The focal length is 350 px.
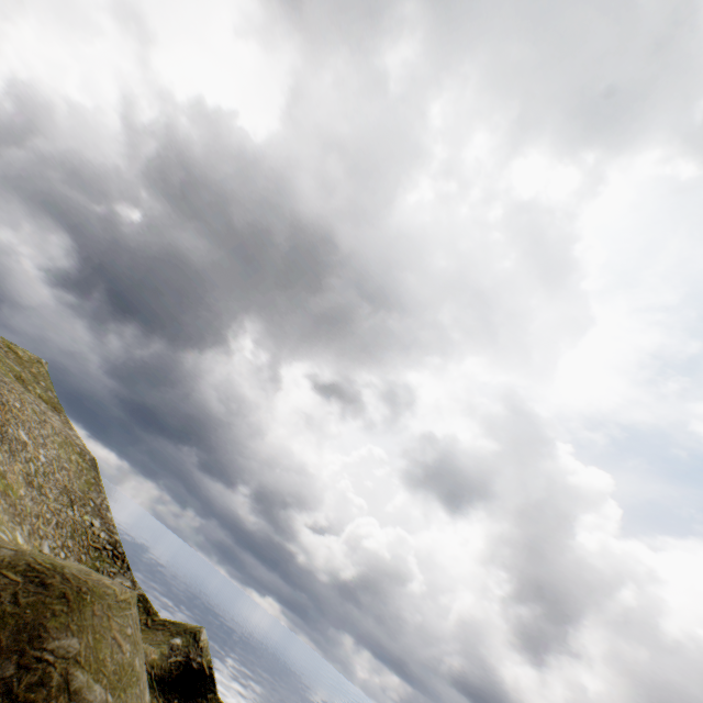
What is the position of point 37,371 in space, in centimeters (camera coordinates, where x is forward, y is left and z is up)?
(6200, 5532, -358)

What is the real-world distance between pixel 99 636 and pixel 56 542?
2523cm

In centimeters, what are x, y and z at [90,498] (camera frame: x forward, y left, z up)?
(4384, 3254, -1829)

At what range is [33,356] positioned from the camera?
214 ft

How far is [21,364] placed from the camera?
5909 cm

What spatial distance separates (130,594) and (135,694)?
14.6 feet

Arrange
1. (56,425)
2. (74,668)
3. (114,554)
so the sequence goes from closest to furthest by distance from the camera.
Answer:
(74,668) → (114,554) → (56,425)

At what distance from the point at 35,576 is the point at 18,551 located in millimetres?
2435

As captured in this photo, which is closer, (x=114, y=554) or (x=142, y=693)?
(x=142, y=693)

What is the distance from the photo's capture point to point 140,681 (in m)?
17.6

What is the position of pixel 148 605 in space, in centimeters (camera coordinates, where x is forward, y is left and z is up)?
(3700, 2133, -2677)

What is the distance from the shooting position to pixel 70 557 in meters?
35.0

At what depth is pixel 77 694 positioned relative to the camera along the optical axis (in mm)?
13883

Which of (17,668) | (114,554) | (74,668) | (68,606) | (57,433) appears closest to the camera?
(17,668)

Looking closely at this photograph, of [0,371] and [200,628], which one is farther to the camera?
[0,371]

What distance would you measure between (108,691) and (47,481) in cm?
3136

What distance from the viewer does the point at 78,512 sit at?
3991 cm

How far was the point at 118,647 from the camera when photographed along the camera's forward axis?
56.1 feet

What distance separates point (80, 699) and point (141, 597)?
2924 centimetres

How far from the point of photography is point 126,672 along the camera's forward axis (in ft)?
55.3

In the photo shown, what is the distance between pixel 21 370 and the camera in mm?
55781

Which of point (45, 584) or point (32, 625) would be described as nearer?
point (32, 625)

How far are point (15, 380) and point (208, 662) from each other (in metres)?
46.0
